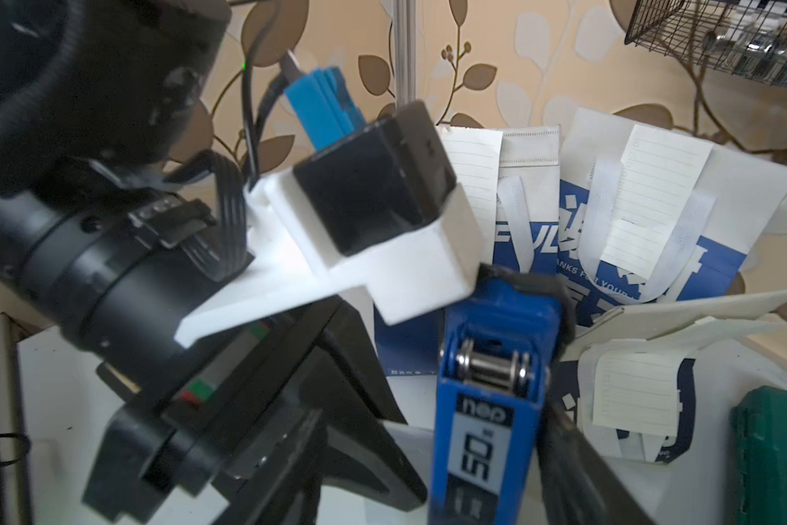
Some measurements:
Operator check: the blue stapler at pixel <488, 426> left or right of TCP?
Hmm, right.
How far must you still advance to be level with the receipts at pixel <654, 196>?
Close to 275 mm.
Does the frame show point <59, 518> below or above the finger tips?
Point <59, 518> appears below the finger tips in the frame.
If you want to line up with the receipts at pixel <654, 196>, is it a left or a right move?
Easy: right.
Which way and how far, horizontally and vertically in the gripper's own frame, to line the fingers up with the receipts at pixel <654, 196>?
It's 236 mm right and 41 mm down.
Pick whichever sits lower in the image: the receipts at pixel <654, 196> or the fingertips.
In the image, the fingertips appear lower than the receipts at pixel <654, 196>.
